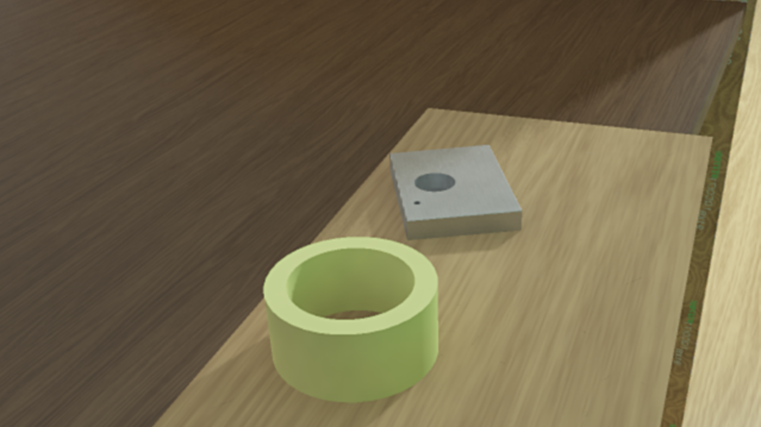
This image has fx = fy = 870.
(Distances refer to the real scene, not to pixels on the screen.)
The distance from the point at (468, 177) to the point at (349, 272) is 17.4 cm.
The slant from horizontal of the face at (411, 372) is 90°.
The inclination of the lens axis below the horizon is 29°.
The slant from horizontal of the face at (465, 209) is 2°.
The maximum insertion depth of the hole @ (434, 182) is 1.3 cm.
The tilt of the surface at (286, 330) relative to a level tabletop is 90°.
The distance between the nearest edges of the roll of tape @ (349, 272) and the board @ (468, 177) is 7.8 cm.
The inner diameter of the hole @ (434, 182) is 3.2 cm.
